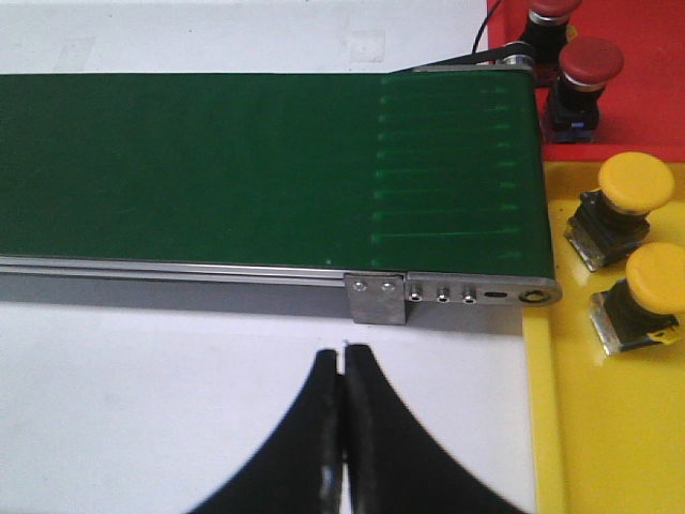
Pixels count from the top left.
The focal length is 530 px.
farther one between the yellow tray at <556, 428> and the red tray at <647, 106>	The red tray
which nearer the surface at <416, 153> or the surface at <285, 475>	The surface at <285, 475>
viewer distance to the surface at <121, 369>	34.6 centimeters
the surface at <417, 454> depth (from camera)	7.3 centimeters
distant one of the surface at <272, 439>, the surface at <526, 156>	The surface at <526, 156>
